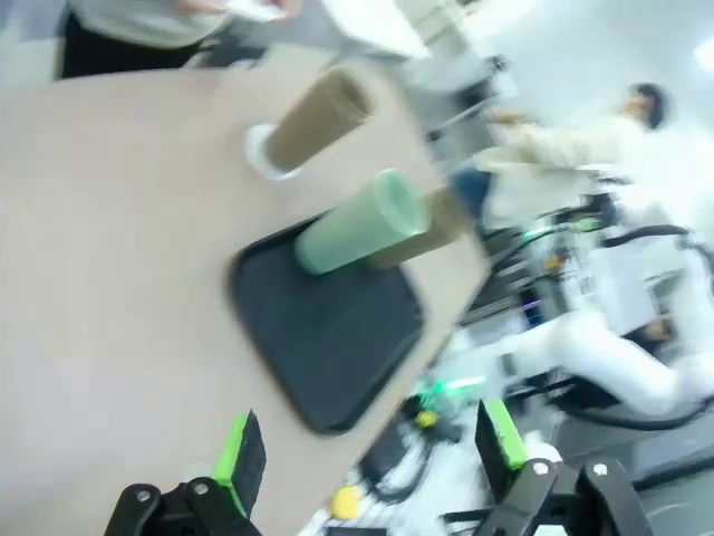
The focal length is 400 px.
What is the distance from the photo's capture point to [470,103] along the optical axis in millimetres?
4305

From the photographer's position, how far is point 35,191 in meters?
0.306

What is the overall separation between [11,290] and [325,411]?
1.247 ft

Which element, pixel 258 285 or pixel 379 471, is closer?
pixel 258 285

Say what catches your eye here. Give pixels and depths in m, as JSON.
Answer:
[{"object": "cups", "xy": [364, 221], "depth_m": 0.466}]

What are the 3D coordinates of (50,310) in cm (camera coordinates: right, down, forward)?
(-27.2, 3.6, 29.1)

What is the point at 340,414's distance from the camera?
1.651 feet

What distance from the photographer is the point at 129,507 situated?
0.250 ft

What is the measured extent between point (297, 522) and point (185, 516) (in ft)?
1.252

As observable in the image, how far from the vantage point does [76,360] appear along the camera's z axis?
0.295 metres

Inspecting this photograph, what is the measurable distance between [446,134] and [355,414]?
410.4 cm

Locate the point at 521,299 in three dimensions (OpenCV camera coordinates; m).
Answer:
(1.147, 0.199, 2.610)

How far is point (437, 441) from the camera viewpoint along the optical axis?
868 mm

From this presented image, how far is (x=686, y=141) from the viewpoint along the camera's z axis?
3.272 meters

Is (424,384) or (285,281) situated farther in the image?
(424,384)

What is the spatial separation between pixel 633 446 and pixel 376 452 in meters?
3.619

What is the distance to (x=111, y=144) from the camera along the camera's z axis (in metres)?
0.388

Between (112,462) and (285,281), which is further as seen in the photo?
(285,281)
